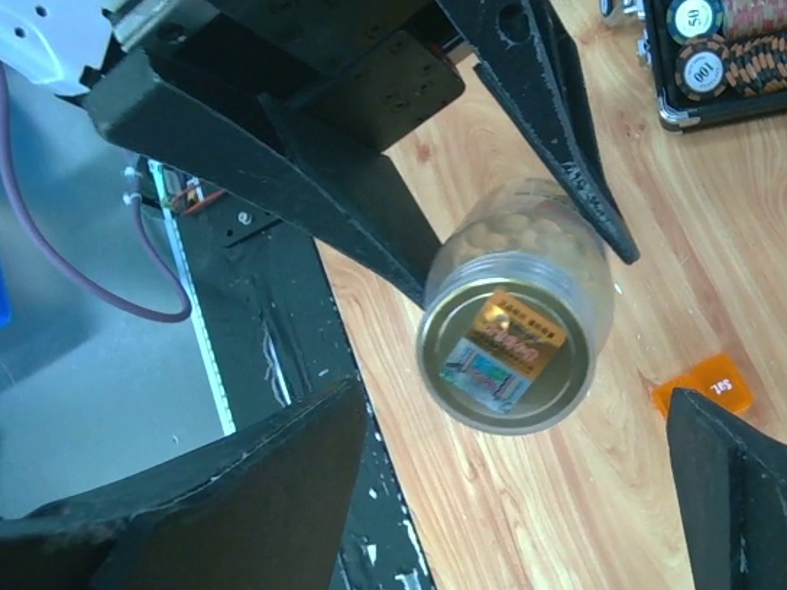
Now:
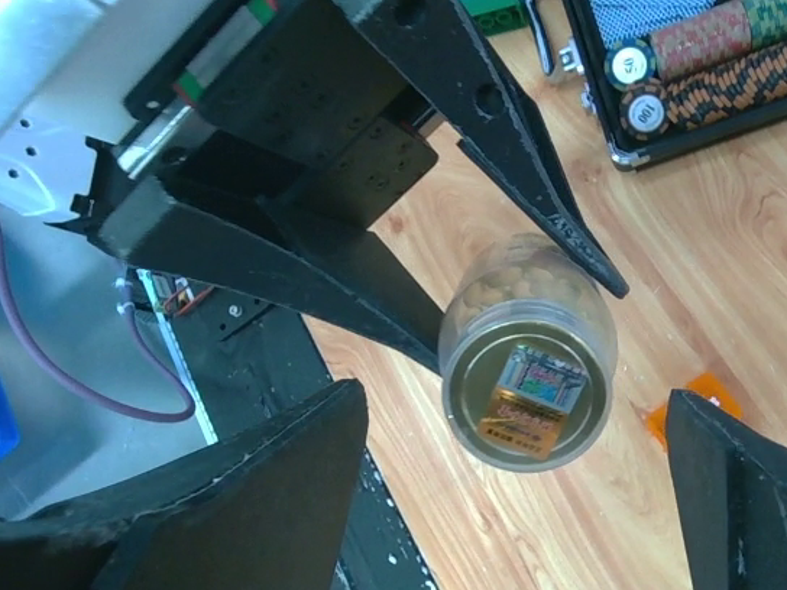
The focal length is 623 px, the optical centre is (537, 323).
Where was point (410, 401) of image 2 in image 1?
[411, 337]
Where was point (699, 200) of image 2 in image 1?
[743, 173]
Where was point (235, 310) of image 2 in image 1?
[244, 217]
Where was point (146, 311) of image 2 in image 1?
[153, 207]
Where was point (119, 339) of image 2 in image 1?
[122, 230]
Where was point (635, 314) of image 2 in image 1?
[658, 282]
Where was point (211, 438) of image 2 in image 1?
[205, 345]
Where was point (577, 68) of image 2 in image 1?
[638, 13]
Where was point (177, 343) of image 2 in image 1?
[181, 243]
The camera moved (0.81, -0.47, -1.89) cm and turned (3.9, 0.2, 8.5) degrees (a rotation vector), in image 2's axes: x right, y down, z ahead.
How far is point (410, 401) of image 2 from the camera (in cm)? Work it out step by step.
In image 1: (411, 337)
Lens distortion: small
With the camera's turn undone = (411, 337) rotated by (-3.9, -0.2, -8.5) degrees = (415, 398)
Disparity in x = 415 - 410 = 5 px, too small to triangulate
Depth by eye ≈ 50.6 cm
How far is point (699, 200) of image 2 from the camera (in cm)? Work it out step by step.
In image 1: (743, 173)
Lens distortion: small
With the camera's turn undone = (743, 173) rotated by (-3.9, -0.2, -8.5) degrees = (717, 189)
Disparity in x = 717 - 699 = 18 px
Pixels from centre = 717 - 537 = 180 px
Depth = (focal length * move right - pixels from centre * move ahead) / disparity = (623 * 0.81 - 180 * (-1.89)) / 18 = (504.63 - (-340.2)) / 18 = 844.83 / 18 = 46.9 cm
